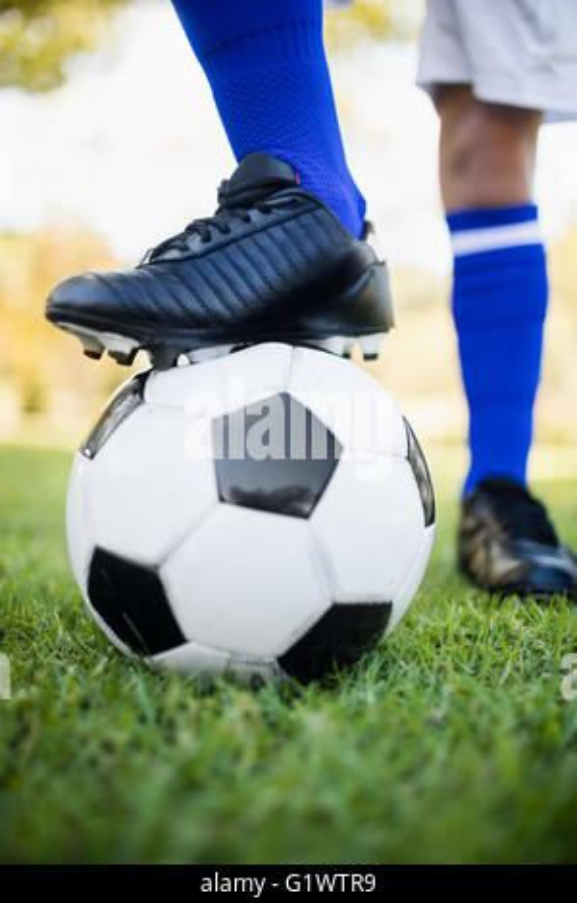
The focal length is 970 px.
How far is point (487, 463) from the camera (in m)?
0.89
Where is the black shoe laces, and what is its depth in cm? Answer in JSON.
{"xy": [224, 216], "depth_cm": 67.7}
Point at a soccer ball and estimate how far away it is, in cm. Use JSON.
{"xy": [252, 513], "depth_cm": 55.6}
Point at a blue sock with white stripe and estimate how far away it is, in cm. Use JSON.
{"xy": [501, 331], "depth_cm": 88.6}
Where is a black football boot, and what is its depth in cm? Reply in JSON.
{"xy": [239, 281], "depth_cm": 64.6}
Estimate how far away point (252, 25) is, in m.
0.68
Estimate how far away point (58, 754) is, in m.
0.48
